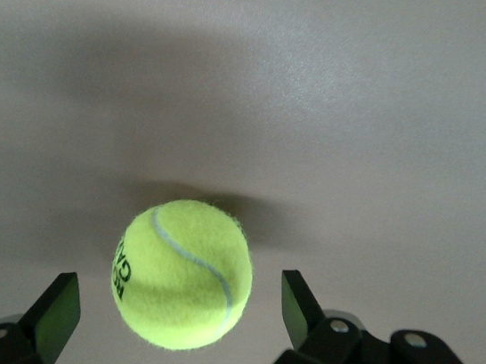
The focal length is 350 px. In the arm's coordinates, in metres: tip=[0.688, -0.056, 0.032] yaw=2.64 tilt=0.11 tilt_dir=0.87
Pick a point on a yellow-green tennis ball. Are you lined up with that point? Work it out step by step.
Yellow-green tennis ball: pixel (182, 268)
Spot straight below the gripper: (180, 277)
Offset right in the picture ≈ 0.003 m
Offset up in the picture ≈ 0.014 m
Picture right, in the arm's axes = (cos(yaw), sin(yaw)) = (cos(2.64), sin(2.64)) = (-0.877, 0.481)
Picture up, in the arm's axes = (-sin(yaw), cos(yaw)) = (-0.481, -0.877)
Move = offset right × picture right + offset up × picture up = 0.003 × (-0.877, 0.481) + 0.014 × (-0.481, -0.877) = (-0.009, -0.011) m
New position = tip + move = (0.688, -0.056) + (-0.009, -0.011) = (0.679, -0.067) m
Length of the move = √((-0.009)² + (-0.011)²) = 0.014 m
Lined up (within 0.02 m)? 0.014 < 0.02, so yes
